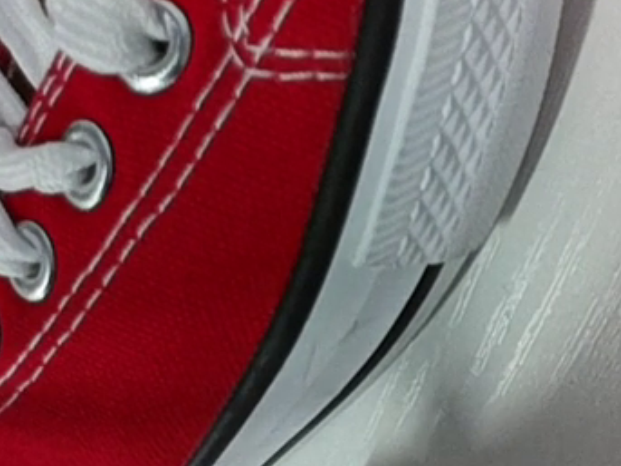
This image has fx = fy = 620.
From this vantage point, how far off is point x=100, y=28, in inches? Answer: 2.4 inches
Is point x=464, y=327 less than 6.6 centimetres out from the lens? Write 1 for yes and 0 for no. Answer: 0
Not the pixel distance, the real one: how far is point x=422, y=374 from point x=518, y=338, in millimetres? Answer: 17 millimetres
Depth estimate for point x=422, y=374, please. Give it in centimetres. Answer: 9.2 centimetres
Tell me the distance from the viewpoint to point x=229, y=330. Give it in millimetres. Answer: 71 millimetres
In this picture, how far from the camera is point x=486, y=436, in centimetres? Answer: 8.5 centimetres
